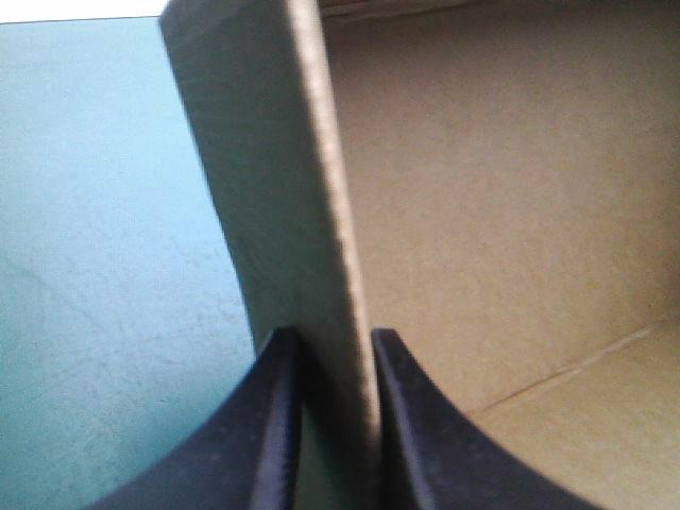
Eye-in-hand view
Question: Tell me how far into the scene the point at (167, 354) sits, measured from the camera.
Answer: 38.3 centimeters

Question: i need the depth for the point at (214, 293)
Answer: 41.9 centimeters

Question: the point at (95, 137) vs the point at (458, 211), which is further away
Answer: the point at (95, 137)

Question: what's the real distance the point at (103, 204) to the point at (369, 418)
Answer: 38.5 centimeters

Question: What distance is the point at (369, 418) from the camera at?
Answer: 9.9 centimeters

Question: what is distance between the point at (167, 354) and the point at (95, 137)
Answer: 20.4 centimeters

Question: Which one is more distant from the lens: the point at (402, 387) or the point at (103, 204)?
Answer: the point at (103, 204)

